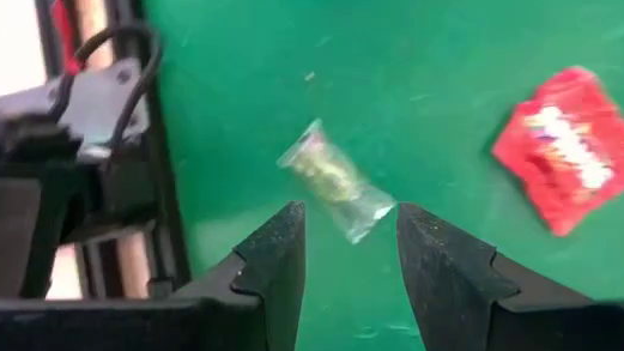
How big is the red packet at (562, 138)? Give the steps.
True size: about 7.7 cm
Edge pixels: (533, 99), (609, 199)
Size in the image = sqrt((609 - 533)^2 + (199 - 99)^2) = 126 px
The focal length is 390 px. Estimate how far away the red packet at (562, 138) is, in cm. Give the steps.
Distance from the camera = focal length * true size / size in the image = 390 * 7.7 / 126 = 23.8 cm
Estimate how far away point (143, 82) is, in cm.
24.8
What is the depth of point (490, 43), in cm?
24.6
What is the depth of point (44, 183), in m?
0.157
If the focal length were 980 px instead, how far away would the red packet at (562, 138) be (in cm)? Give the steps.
Distance from the camera = focal length * true size / size in the image = 980 * 7.7 / 126 = 59.9 cm
